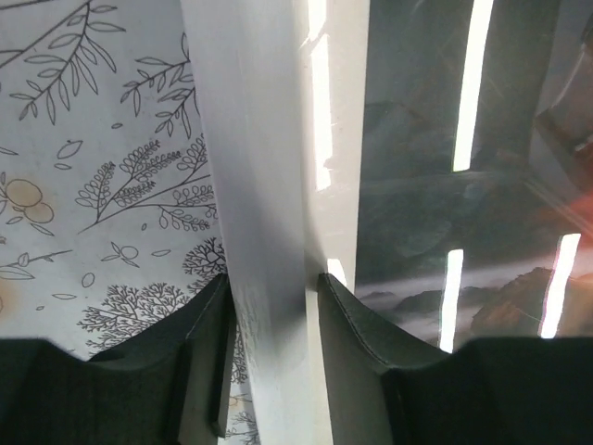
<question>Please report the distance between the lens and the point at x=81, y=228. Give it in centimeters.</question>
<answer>12.9 centimeters</answer>
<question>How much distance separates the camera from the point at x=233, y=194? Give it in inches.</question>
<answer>4.9 inches</answer>
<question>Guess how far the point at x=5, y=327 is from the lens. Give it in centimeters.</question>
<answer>14.7 centimeters</answer>
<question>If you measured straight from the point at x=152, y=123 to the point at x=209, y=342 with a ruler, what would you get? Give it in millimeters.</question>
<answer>64 millimeters</answer>
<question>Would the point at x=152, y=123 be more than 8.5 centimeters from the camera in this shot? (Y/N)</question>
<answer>Y</answer>
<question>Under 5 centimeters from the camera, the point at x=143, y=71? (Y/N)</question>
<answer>N</answer>
